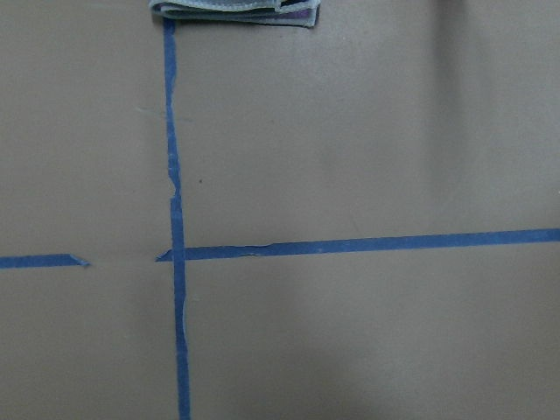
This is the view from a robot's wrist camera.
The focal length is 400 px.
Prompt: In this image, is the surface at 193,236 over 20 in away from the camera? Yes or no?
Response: No.

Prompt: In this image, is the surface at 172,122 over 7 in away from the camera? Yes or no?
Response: Yes.

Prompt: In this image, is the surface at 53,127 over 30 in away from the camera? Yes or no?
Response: No.

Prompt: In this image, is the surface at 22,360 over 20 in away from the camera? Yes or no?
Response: No.

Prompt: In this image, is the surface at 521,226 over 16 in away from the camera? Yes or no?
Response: No.

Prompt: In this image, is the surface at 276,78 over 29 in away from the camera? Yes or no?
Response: No.

